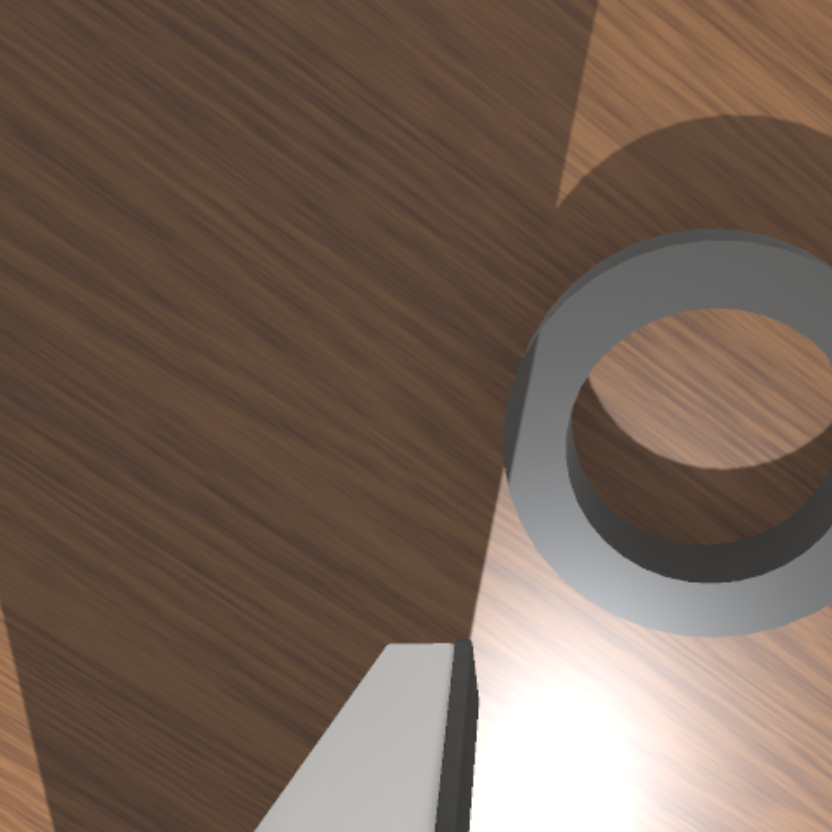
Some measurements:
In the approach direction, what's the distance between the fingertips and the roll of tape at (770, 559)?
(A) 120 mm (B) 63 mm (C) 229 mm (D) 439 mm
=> A
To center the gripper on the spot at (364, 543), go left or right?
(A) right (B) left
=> B
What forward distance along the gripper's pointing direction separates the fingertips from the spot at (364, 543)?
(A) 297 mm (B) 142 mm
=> B
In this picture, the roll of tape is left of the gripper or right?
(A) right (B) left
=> A
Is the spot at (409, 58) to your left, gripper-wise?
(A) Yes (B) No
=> A
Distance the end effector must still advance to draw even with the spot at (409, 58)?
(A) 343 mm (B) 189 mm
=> B
